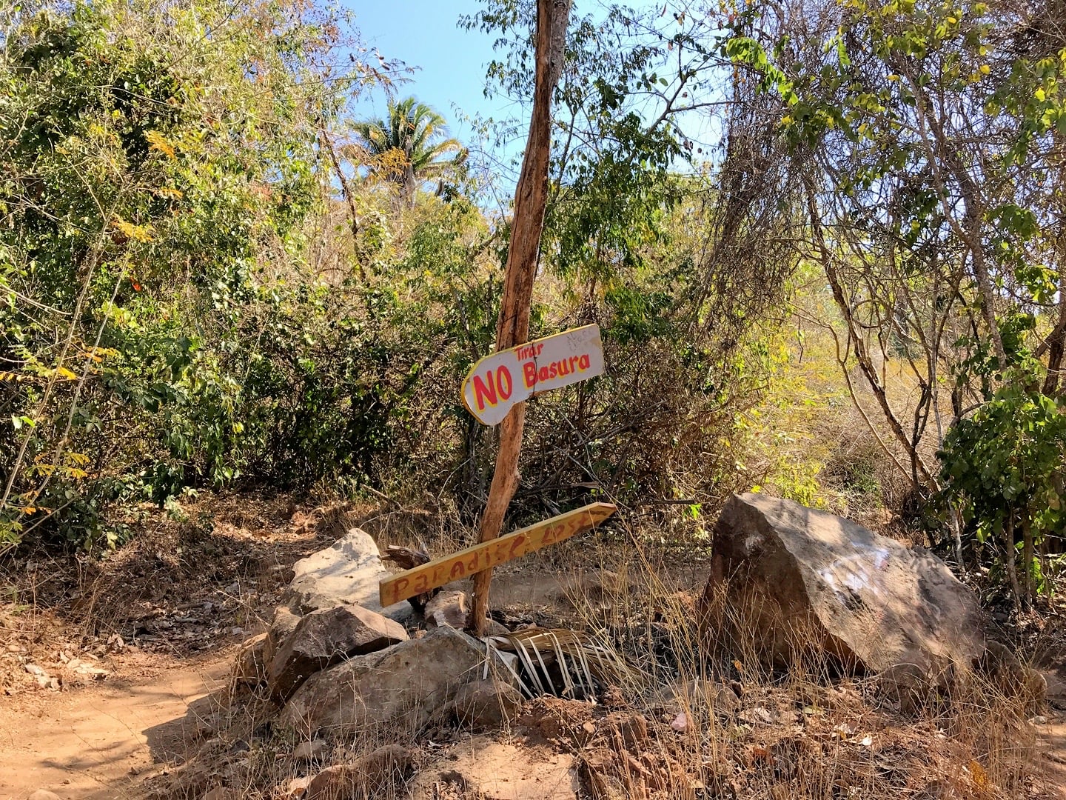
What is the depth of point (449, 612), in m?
4.098
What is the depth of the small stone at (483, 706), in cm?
309.6
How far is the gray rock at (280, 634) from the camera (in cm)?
371.7
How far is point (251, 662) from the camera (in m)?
3.926
